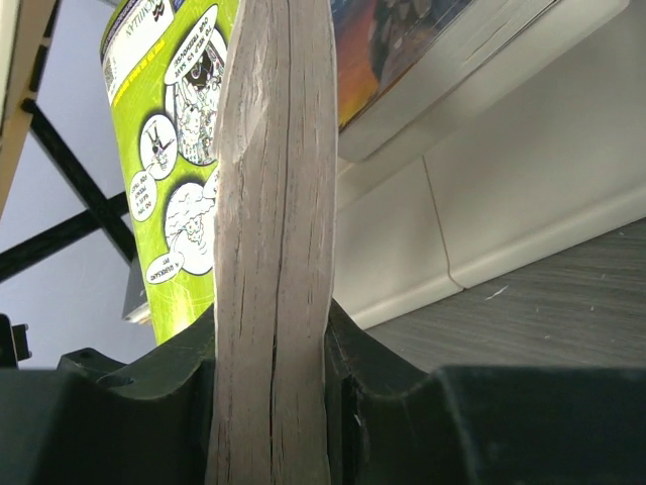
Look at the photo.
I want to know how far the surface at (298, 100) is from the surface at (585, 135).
That's roughly 35.7 cm.
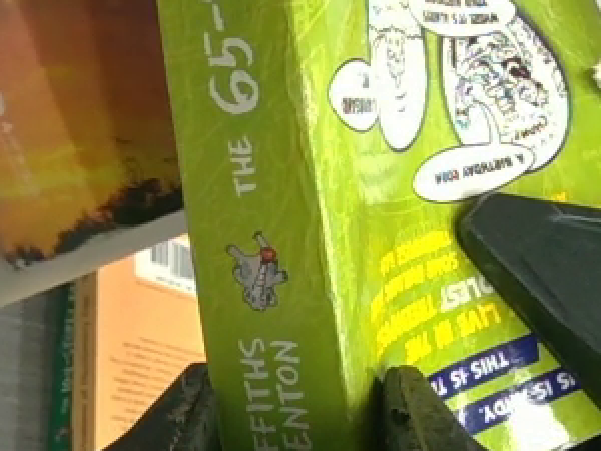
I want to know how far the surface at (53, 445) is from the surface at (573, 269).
That's roughly 32.7 cm.
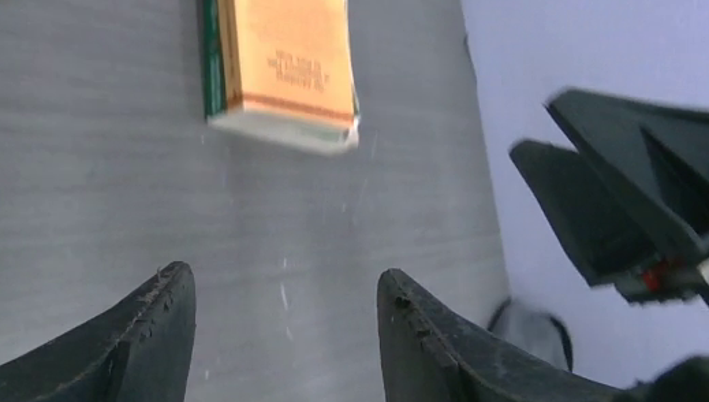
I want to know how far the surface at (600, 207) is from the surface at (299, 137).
That's roughly 21.8 cm.
